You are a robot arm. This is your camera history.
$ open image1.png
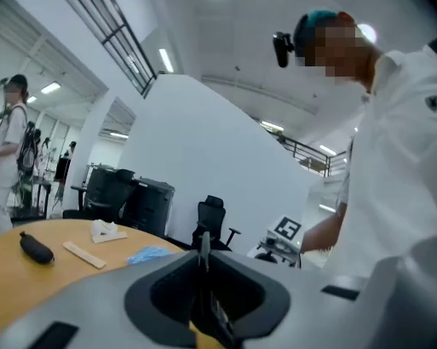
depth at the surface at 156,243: 0.67 m
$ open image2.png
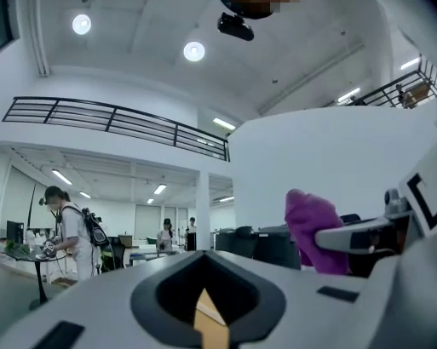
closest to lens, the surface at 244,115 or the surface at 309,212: the surface at 309,212
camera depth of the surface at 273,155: 2.49 m
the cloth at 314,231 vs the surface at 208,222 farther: the surface at 208,222
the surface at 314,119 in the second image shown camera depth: 1.91 m
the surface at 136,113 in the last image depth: 2.50 m
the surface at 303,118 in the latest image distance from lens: 2.06 m
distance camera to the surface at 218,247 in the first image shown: 1.75 m
